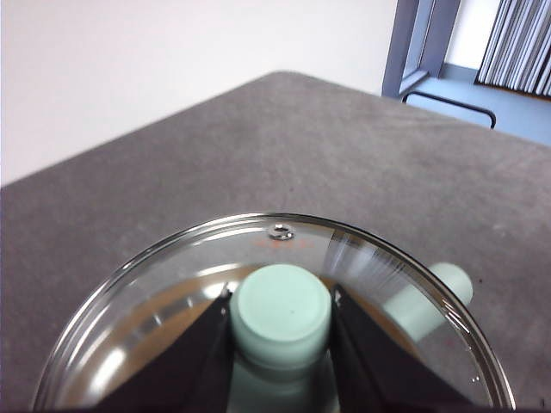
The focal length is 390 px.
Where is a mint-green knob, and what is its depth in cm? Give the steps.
Pixel: (280, 307)
Opposite edges: (280, 264), (280, 369)
Apparent size = 369 - 264 = 105 px
Actual size ≈ 3.1 cm
Distance from the camera = focal length * actual size / apparent size = 390 * 3.1 / 105 = 11.5 cm
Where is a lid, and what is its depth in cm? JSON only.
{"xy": [136, 313], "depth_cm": 16.1}
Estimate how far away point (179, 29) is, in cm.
62.7
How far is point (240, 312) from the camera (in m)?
0.11
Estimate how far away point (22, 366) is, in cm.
31.6
